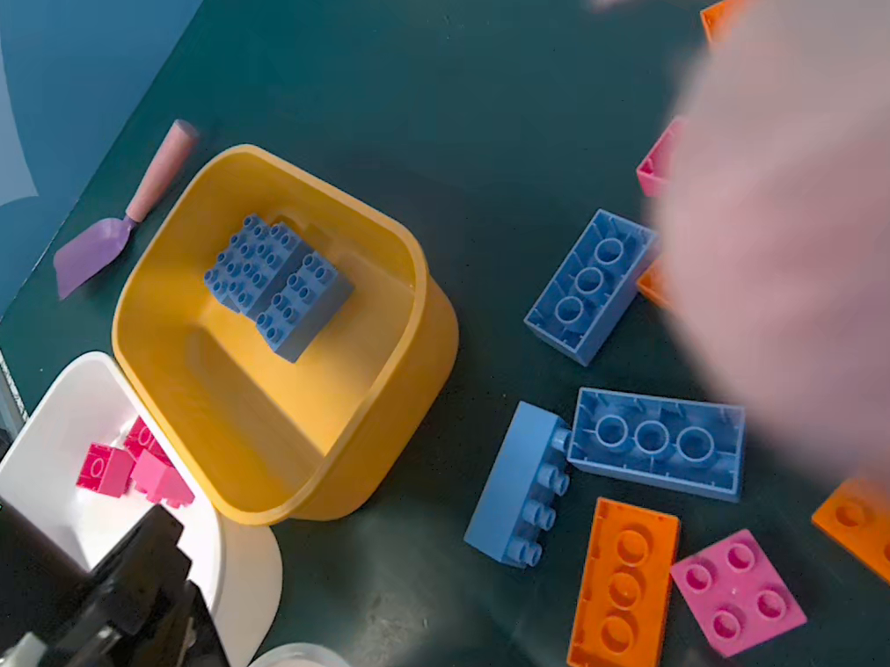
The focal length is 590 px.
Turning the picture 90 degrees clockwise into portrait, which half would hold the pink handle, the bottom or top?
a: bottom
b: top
b
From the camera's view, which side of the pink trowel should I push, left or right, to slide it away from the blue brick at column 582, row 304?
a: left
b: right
b
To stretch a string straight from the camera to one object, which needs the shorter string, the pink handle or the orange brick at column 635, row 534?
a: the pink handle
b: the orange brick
b
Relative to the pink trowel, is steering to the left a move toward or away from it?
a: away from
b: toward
b
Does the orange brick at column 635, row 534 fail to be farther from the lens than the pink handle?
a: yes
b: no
a
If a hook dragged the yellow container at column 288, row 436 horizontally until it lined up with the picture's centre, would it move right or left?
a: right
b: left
a
